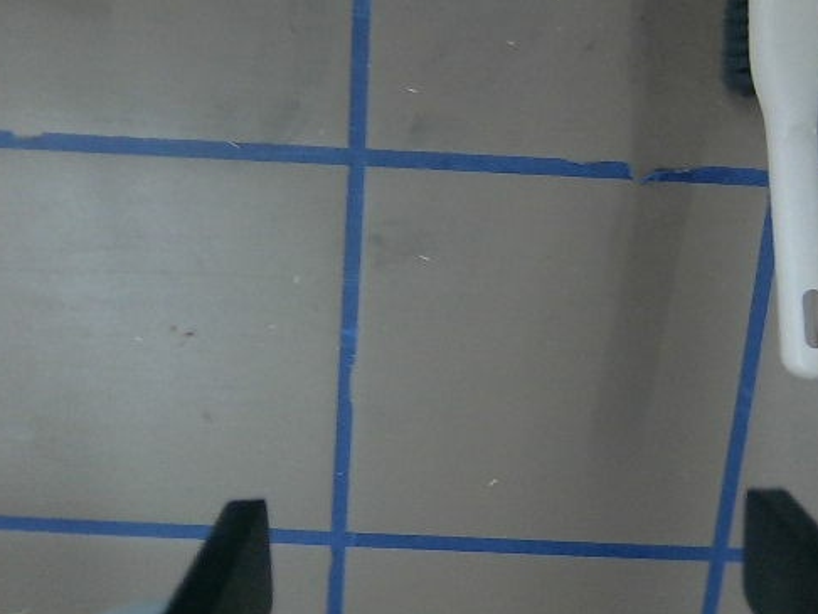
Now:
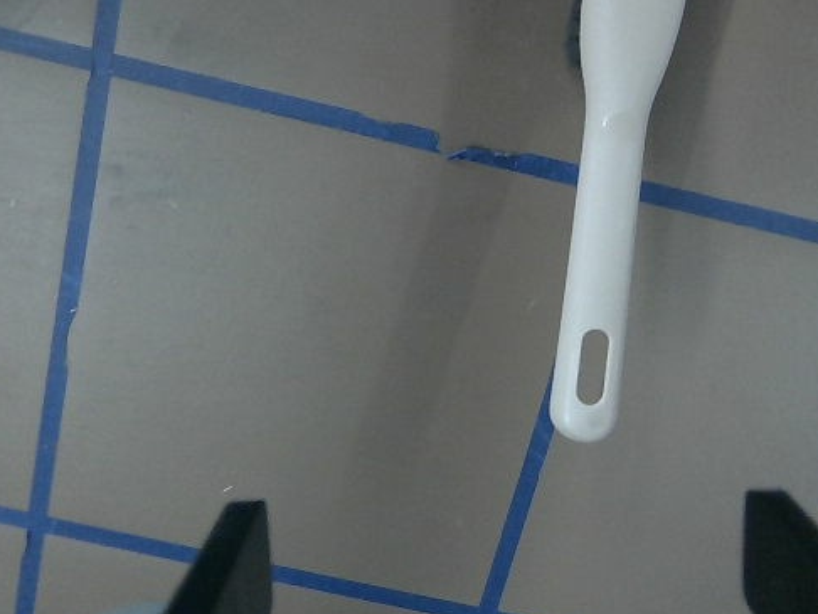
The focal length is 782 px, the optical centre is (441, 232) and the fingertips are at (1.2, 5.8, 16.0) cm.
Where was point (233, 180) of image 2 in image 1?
[470, 231]
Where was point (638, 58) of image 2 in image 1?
[804, 77]
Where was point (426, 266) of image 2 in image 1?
[632, 271]
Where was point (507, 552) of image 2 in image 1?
[729, 495]
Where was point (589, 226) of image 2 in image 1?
[790, 211]
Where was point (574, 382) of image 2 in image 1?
[802, 333]
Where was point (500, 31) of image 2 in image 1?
[669, 76]
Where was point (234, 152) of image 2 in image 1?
[469, 208]
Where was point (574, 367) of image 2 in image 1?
[799, 321]
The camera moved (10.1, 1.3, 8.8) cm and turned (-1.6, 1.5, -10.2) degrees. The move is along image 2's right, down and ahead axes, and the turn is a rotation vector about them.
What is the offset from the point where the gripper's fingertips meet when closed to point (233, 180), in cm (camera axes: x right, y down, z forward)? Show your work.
In image 1: (470, 231)
Lens distortion: small
Corrected for the turn = (470, 231) rotated by (1.6, -1.5, 10.2) degrees = (451, 213)
Shift in x = 451 − 233 = 218 px
Pixels from centre = 451 − 441 = 10 px
Depth = (focal length × move right − pixels from centre × move ahead) ÷ shift = (782 × 10.1 − 10 × 8.8) ÷ 218 = (7898.2 − 88) ÷ 218 = 7810.2 ÷ 218 = 35.8 cm
Right of the camera = (x − centre x) × depth ÷ focal length = (233 − 441) × 35.8 ÷ 782 = -9.5 cm
Down from the camera = (y − centre y) × depth ÷ focal length = (180 − 232) × 35.8 ÷ 782 = -2.4 cm
From the fingertips = (right, down, depth) − fingertips = (-9.5, -2.4, 35.8) − (1.2, 5.8, 16.0) = (-10.7, -8.2, 19.8) cm
Would closing now pinch that exact spot? no
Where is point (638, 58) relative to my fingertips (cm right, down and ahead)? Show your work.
In image 1: (804, 77)
Lens distortion: small
Corrected for the turn = (804, 77) rotated by (1.6, -1.5, 10.2) degrees = (805, 121)
Shift in x = 805 − 638 = 167 px
Pixels from centre = 805 − 441 = 364 px
Depth = (focal length × move right − pixels from centre × move ahead) ÷ shift = (782 × 10.1 − 364 × 8.8) ÷ 167 = (7898.2 − 3203.2) ÷ 167 = 4695 ÷ 167 = 28.1 cm
Right of the camera = (x − centre x) × depth ÷ focal length = (638 − 441) × 28.1 ÷ 782 = 7.1 cm
Down from the camera = (y − centre y) × depth ÷ focal length = (58 − 232) × 28.1 ÷ 782 = -6.3 cm
From the fingertips = (right, down, depth) − fingertips = (7.1, -6.3, 28.1) − (1.2, 5.8, 16.0) = (5.9, -12.1, 12.1) cm
Would closing now pinch that exact spot? no
